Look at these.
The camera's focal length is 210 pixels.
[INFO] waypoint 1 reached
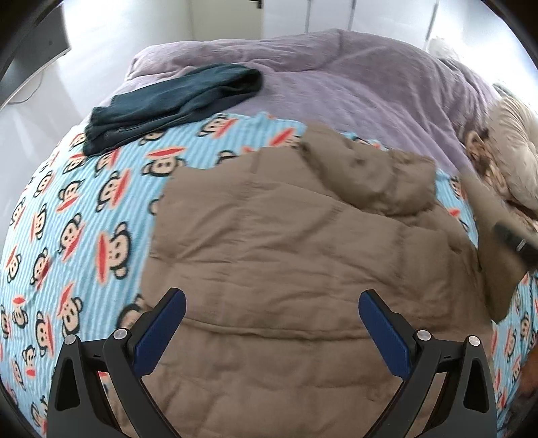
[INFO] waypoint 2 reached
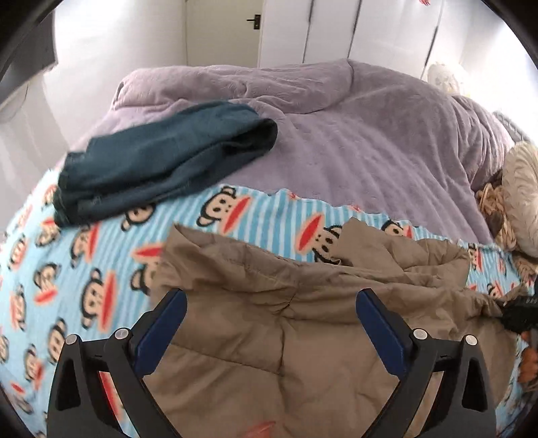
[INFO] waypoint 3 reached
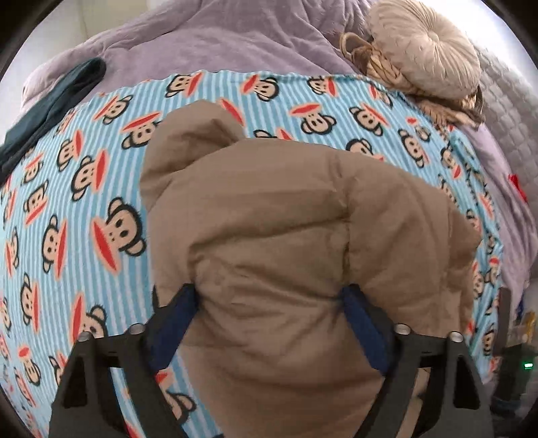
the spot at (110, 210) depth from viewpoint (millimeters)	192
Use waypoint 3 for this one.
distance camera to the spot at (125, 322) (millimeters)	155
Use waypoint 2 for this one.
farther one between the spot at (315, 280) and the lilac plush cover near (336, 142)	lilac plush cover near (336, 142)
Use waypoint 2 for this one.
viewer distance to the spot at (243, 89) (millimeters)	491
